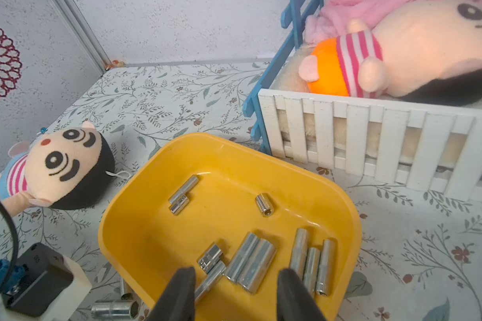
Question: How far do I need to slide sideways to line up with the plush doll @ (x=435, y=56)?
Options: left by 17.3 centimeters | right by 17.3 centimeters
Answer: right by 17.3 centimeters

Question: Q: Based on the wrist camera image, which vertical direction must the end effector shift to point directly at the plush doll @ (x=435, y=56)?
Options: down | up
Answer: up

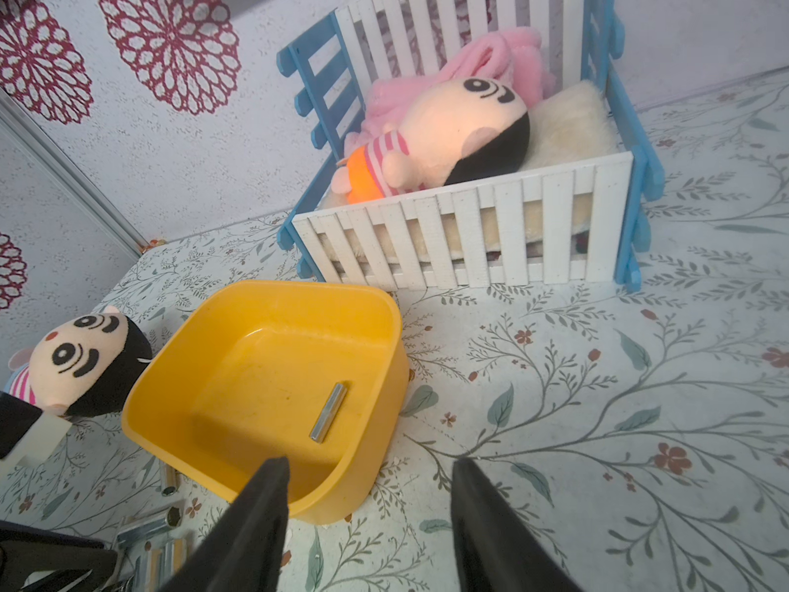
Question: How far do I need to slide sideways to line up with the plush doll @ (x=458, y=138)?
Options: right by 7.2 centimeters | left by 7.2 centimeters
Answer: right by 7.2 centimeters

Question: Q: Based on the wrist camera image, which vertical direction must the end effector shift to point directly at the plush doll @ (x=458, y=138)?
Options: up | down
Answer: up

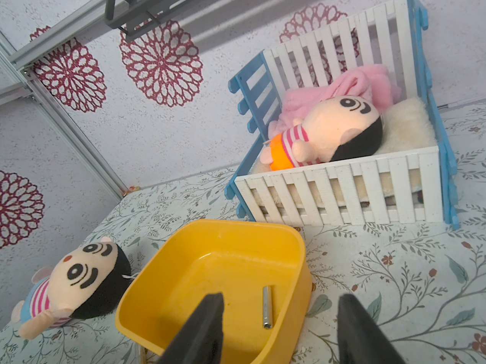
Question: How far do I need to slide sideways to line up with the plush doll @ (x=81, y=290)?
Options: right by 29.9 centimeters | left by 29.9 centimeters
Answer: left by 29.9 centimeters

